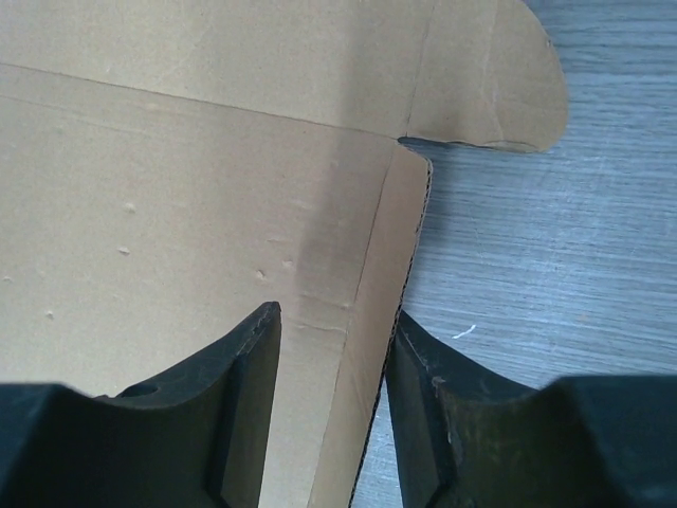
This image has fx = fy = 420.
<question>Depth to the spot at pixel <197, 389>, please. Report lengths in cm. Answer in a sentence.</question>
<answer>From the lens, the spot at pixel <197, 389> is about 7.1 centimetres away.</answer>
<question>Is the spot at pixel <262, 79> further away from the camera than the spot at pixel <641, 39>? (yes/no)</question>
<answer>yes</answer>
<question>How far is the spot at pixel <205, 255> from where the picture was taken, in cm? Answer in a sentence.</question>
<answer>Measured from the camera, the spot at pixel <205, 255> is 19.5 centimetres away.</answer>
